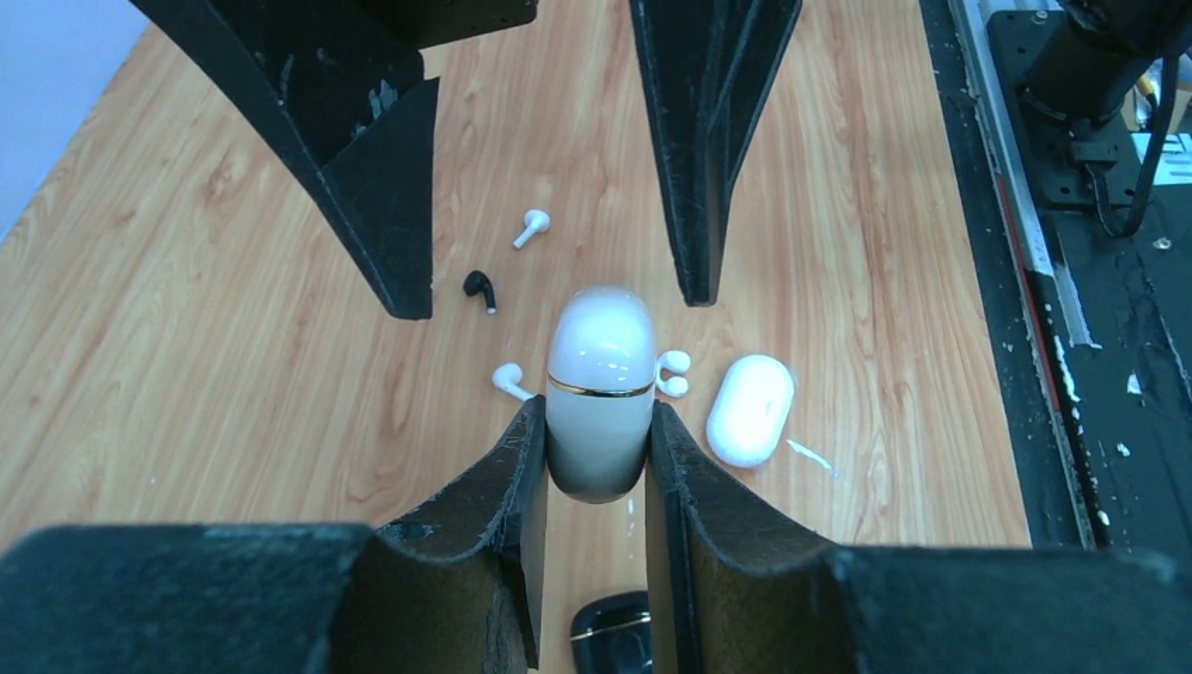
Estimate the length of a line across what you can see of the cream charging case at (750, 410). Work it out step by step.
Actual span ≈ 4.0 cm
Edge pixels: (716, 399), (785, 422)
Apparent span = √((785 − 716)² + (422 − 399)²) = 73 px
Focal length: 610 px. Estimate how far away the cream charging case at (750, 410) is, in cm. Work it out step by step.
Depth = focal length × actual span / apparent span = 610 × 4.0 / 73 = 33.4 cm
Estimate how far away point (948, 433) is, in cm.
34.6
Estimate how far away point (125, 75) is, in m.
0.539
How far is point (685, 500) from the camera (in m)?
0.088
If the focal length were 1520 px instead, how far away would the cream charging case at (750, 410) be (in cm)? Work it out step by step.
Depth = focal length × actual span / apparent span = 1520 × 4.0 / 73 = 83.3 cm
